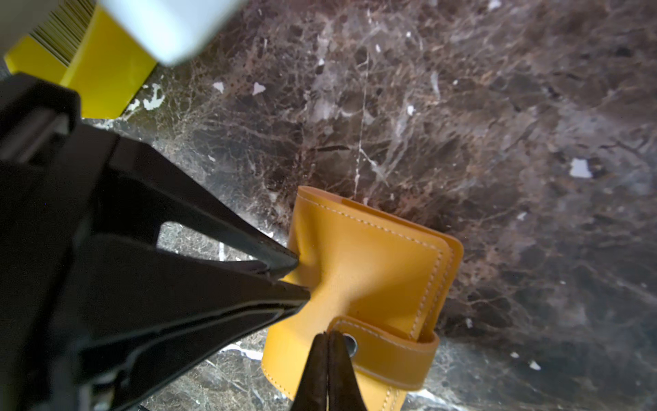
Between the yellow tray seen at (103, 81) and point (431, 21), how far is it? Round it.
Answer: 7 in
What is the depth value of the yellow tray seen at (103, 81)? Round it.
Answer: 5 in
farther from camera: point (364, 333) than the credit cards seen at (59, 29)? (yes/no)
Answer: no
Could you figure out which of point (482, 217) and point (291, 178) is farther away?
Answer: point (291, 178)
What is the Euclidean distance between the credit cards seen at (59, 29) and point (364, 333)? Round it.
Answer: 9 in
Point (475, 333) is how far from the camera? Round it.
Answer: 4 in
